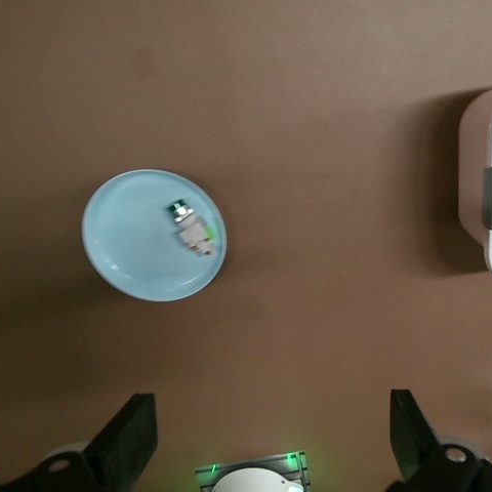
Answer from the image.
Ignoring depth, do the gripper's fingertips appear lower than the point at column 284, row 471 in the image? No.
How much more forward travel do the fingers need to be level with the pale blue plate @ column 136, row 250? Approx. 15.0 inches.
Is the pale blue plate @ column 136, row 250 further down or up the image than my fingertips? Up.
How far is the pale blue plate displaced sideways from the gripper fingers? Left 8.4 inches.
